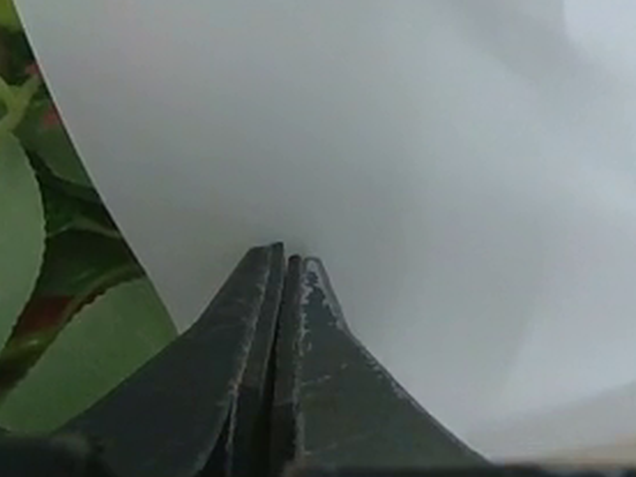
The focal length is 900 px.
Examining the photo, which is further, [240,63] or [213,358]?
[240,63]

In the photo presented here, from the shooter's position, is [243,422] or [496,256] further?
[496,256]

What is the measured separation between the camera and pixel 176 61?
0.144 meters

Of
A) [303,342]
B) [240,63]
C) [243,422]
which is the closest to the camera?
[243,422]

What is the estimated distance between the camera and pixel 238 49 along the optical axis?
5.80 inches

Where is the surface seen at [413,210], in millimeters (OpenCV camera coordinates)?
(17, -5, 156)

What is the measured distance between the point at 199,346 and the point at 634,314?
0.313 feet

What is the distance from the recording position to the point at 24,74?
13.7cm

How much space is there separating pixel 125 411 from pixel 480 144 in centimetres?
9.1

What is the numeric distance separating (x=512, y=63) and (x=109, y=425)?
0.344 feet

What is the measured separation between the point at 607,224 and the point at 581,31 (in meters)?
0.036

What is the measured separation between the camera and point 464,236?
158 millimetres

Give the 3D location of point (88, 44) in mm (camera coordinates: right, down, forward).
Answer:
(-36, -31, 140)

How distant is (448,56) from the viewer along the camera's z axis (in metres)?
0.157

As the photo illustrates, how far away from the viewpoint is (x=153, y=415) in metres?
0.085

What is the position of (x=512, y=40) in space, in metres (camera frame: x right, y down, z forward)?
(0.035, -0.036, 0.159)

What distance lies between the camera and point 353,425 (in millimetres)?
82

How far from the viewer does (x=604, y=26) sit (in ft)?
0.535

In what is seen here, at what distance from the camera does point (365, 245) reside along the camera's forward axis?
0.155m

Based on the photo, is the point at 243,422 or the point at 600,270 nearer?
the point at 243,422

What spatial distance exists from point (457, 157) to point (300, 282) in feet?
0.141

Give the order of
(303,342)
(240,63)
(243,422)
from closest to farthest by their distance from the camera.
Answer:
(243,422) < (303,342) < (240,63)

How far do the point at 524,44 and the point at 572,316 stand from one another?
0.050 metres
